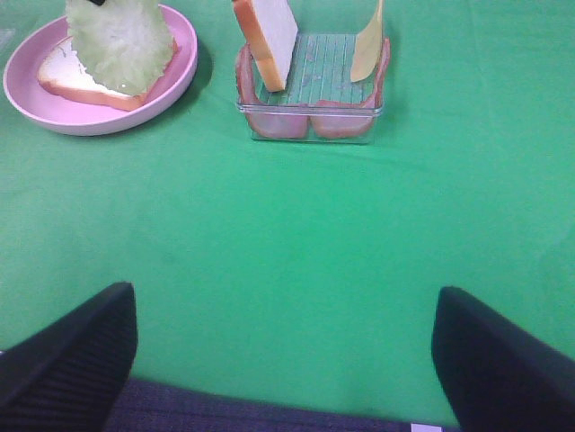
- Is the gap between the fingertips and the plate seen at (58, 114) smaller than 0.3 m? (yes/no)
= No.
